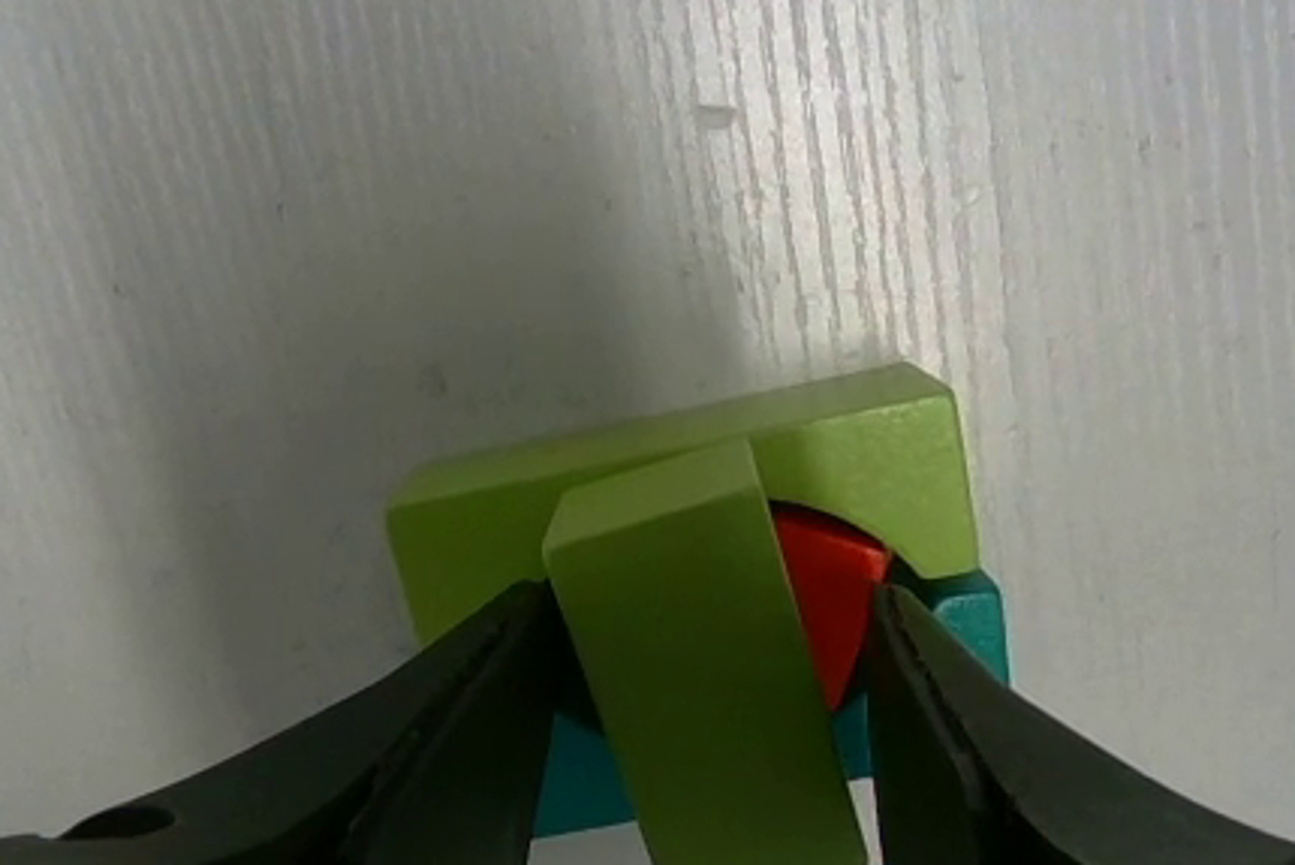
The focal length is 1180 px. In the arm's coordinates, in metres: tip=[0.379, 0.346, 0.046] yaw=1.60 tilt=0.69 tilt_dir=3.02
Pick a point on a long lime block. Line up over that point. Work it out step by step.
Long lime block: pixel (661, 553)
Going straight down, the gripper lands at: (709, 613)
Error right in the image ≈ -0.007 m
Error up in the image ≈ 0.012 m
Image right, in the arm's axes = (cos(yaw), sin(yaw)) = (cos(1.60), sin(1.60)) = (-0.029, 1.000)
Image up, in the arm's axes = (-sin(yaw), cos(yaw)) = (-1.000, -0.029)
Move = error right * image right + error up * image up = -0.007 * (-0.029, 1.000) + 0.012 * (-1.000, -0.029) = (-0.012, -0.007) m
Goal = tip + move = (0.379, 0.346) + (-0.012, -0.007) = (0.367, 0.339) m
Distance to move = sqrt((-0.012)^2 + (-0.007)^2) = 0.014 m
Lined up before moving (within 0.02 m)? 0.014 < 0.02, so yes
